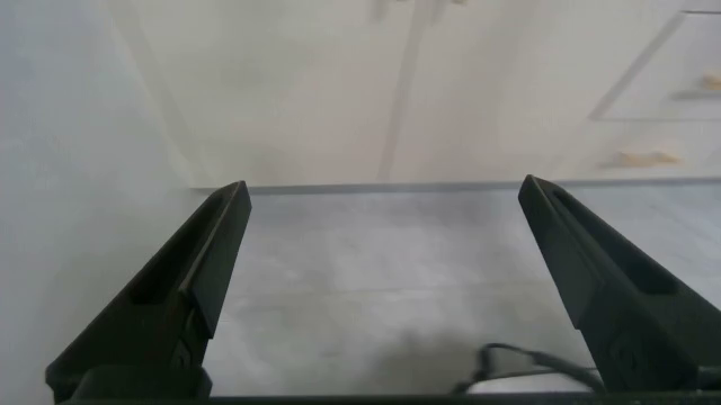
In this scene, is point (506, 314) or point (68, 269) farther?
point (506, 314)

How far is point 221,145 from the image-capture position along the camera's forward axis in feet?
2.221

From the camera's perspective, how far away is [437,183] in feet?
3.090

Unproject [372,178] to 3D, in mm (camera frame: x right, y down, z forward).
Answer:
(31, -61, 831)

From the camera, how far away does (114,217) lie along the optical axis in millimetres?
497

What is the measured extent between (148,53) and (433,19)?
40.2cm

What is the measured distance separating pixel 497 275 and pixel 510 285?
37 millimetres

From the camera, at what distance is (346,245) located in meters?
0.863

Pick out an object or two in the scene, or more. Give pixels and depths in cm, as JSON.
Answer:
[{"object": "floor", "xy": [372, 280], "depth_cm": 82.6}]

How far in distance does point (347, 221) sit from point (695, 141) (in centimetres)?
83.5

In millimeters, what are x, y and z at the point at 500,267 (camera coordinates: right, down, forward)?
(344, 150, 884)

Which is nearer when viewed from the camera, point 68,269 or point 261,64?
point 68,269

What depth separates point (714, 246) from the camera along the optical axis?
3.265 ft

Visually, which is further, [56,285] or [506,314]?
[506,314]

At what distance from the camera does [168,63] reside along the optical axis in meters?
0.524

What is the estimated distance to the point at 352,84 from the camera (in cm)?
59.8

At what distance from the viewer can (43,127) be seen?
1.228 feet

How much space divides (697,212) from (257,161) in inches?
48.92
